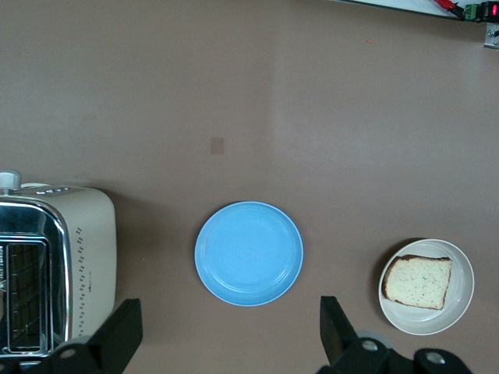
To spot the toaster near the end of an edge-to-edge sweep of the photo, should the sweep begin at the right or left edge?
right

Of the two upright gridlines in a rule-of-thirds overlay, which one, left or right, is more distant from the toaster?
right

